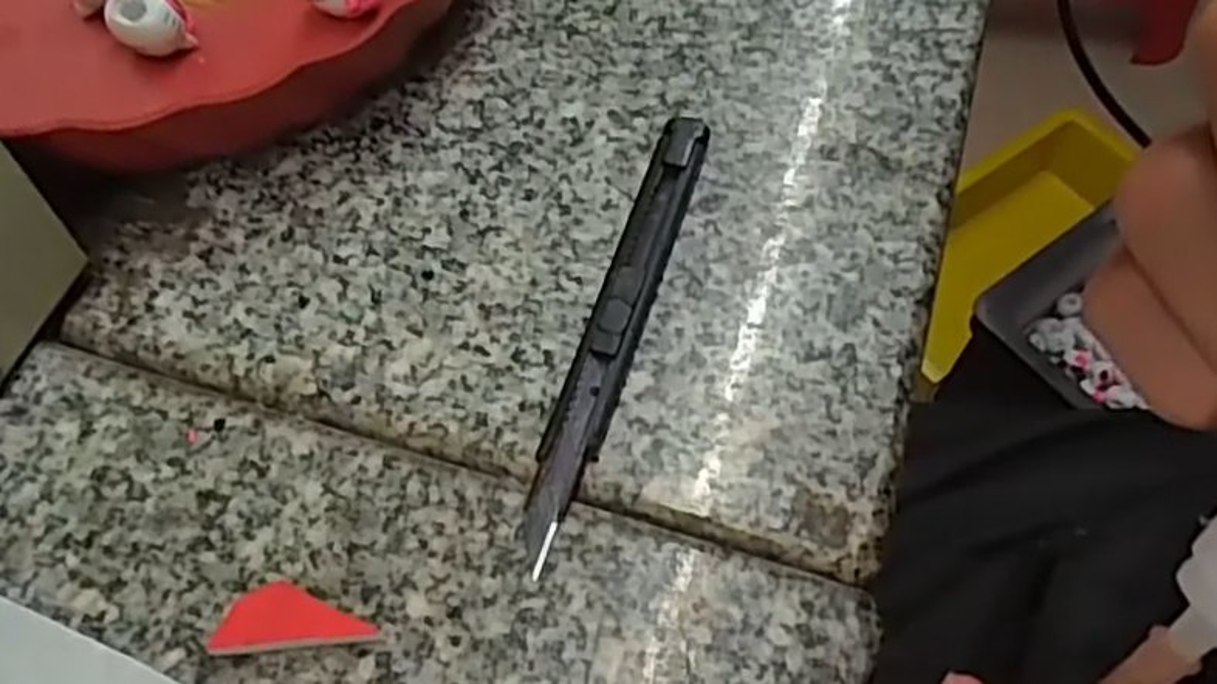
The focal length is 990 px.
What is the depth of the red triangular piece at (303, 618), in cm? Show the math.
Edges: (205, 644), (377, 626)
True size parallel to the image plane: about 4.1 cm
Size in pixels = sqrt((377 - 205)^2 + (644 - 626)^2) = 173 px
Distance from the camera = focal length * true size / size in pixels = 990 * 4.1 / 173 = 23.5 cm
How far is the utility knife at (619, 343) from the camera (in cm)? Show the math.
Edges: (698, 119), (526, 555)
True size parallel to the image plane: about 13.4 cm
Size in pixels = sqrt((698 - 526)^2 + (555 - 119)^2) = 469 px
Distance from the camera = focal length * true size / size in pixels = 990 * 13.4 / 469 = 28.3 cm
